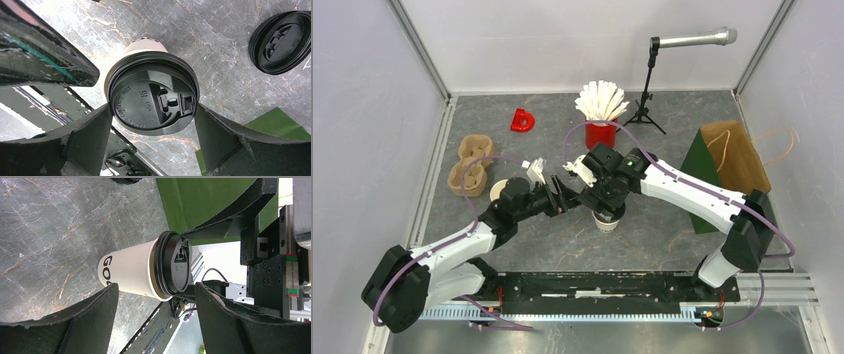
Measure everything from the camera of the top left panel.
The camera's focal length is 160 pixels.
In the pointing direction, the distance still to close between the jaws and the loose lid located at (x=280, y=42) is 12 cm.
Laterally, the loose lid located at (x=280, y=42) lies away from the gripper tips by 19 cm right.
